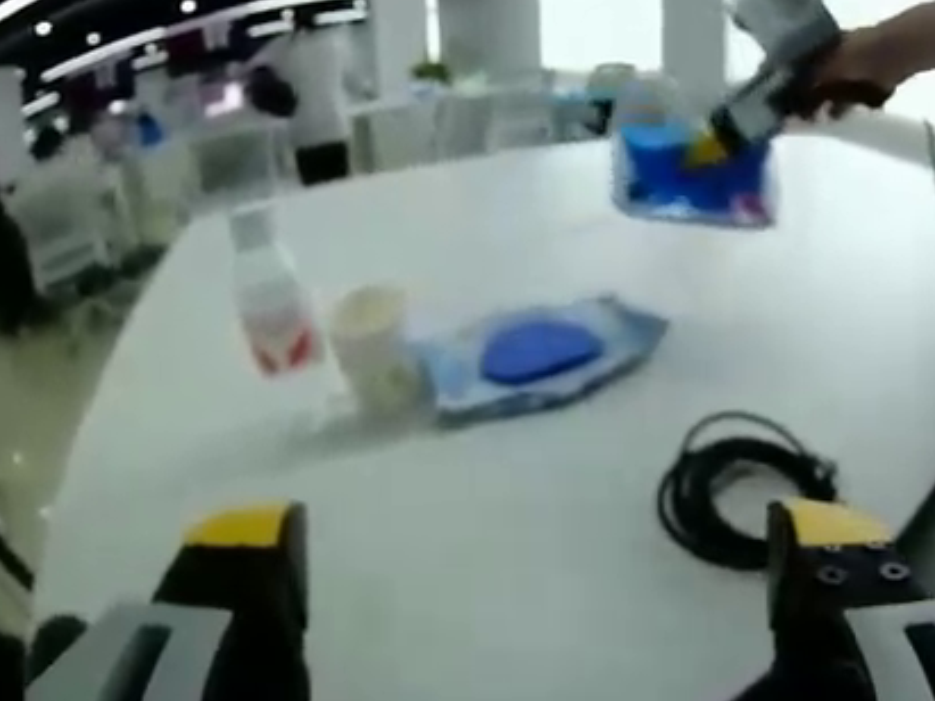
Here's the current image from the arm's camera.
Is the blue tissue pack at (535, 358) or the white cup the nearer one?
A) the blue tissue pack B) the white cup
B
What is the true length of the white cup, not its size in pixels?
A) 0.07 metres B) 0.10 metres
B
